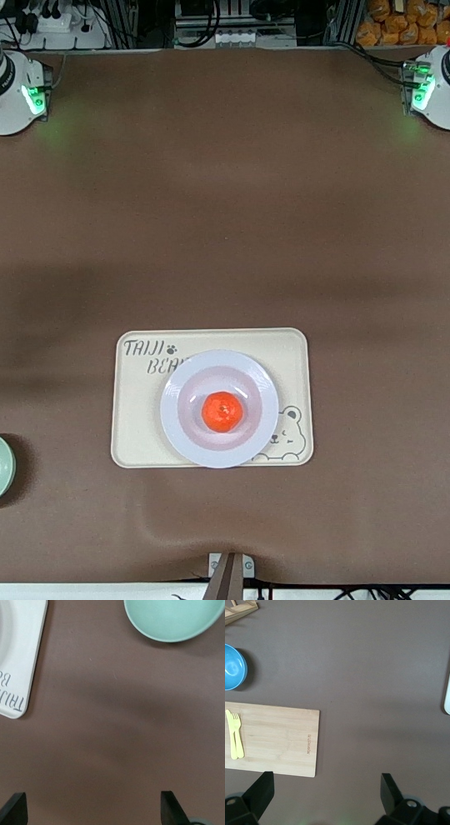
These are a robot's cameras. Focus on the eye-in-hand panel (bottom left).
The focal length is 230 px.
The tray at pixel (20, 640) — how far ahead of the fingertips along the approach axis (millimeters)? Roughly is fine. 315 mm
What vertical jog, in the end effector's frame, puts the fingertips in line with the tray at pixel (20, 640) (millimeters)? Roughly is fine. 168 mm up
quick check: the tray at pixel (20, 640) left or right of the tool tip left
